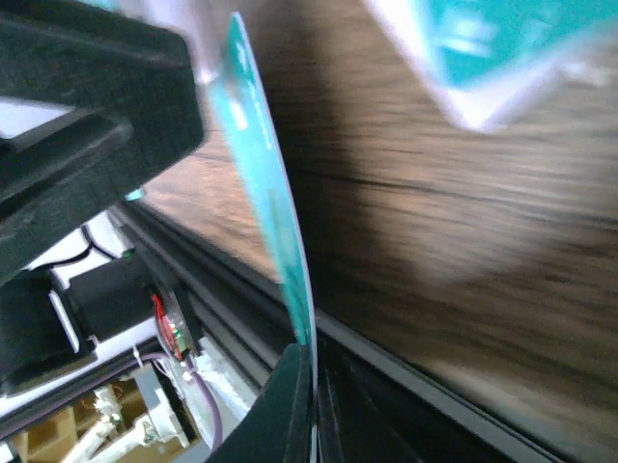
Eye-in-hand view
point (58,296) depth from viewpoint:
0.301 meters
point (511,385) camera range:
0.063 meters
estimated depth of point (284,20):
0.072 meters
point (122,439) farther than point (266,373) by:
0.974 meters
